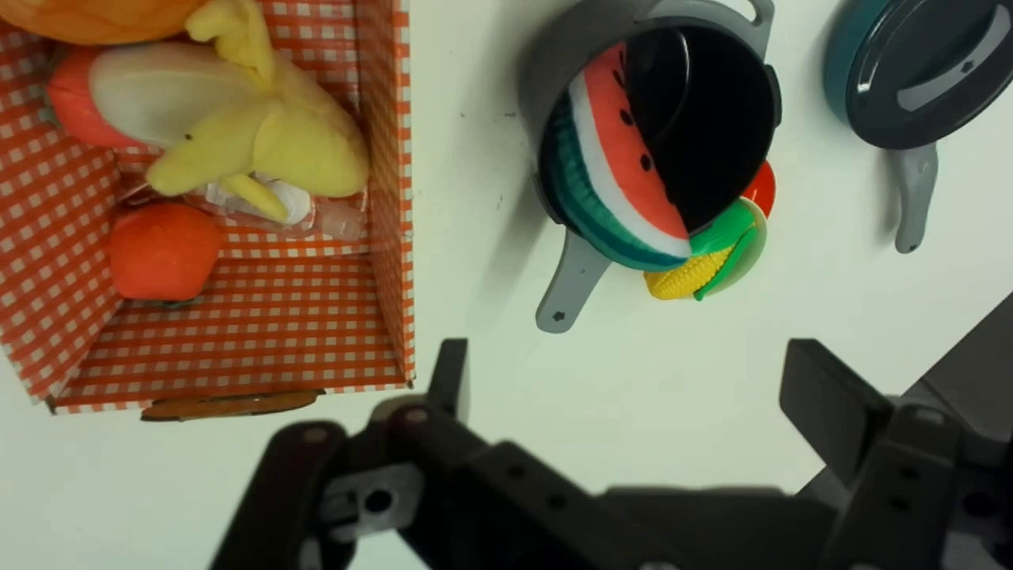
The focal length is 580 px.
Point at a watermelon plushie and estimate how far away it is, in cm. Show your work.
Pixel: (617, 208)
Opposite edges: (551, 188), (651, 155)
Apparent span = sqrt((651 - 551)^2 + (188 - 155)^2) = 105 px
Actual span: about 4.9 cm
Depth = focal length * actual span / apparent span = 580 * 4.9 / 105 = 27.1 cm
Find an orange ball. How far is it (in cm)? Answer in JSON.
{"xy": [163, 238], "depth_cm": 29.3}
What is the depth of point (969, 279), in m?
0.493
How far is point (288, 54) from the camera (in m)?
0.290
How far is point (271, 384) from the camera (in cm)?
30.2
